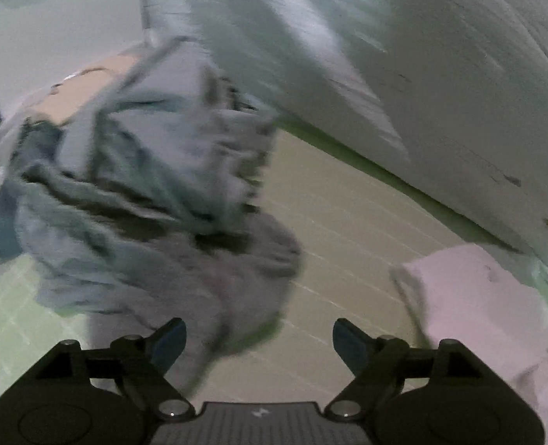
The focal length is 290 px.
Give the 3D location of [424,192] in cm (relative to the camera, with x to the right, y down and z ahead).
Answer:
(24.4, -5.3, 41.8)

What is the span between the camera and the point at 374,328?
29.7cm

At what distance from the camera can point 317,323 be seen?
290 millimetres

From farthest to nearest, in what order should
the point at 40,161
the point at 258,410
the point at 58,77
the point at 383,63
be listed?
the point at 58,77, the point at 383,63, the point at 40,161, the point at 258,410

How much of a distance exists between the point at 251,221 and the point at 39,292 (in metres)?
0.275

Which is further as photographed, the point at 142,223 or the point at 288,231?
the point at 288,231

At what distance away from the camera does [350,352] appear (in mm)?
110

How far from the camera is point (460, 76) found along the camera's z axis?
0.821 feet

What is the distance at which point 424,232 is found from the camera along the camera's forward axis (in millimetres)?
405

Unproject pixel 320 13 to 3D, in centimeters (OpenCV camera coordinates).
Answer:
(6.5, -28.3, 30.7)

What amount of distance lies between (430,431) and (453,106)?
362 millimetres

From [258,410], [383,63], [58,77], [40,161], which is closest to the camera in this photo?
[258,410]

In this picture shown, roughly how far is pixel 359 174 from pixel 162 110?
0.323 metres

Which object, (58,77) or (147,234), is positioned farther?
(58,77)

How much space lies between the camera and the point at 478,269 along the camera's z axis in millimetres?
372

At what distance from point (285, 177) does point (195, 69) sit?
202 mm

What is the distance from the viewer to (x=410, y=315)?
1.031ft

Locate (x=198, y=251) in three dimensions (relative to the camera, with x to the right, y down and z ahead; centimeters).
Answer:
(-7.7, 2.9, 28.5)

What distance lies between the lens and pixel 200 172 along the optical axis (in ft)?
0.826

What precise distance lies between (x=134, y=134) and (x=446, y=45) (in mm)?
349

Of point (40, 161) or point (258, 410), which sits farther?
point (40, 161)

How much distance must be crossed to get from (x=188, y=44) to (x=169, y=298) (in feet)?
0.902

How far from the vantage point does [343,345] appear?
11.8cm
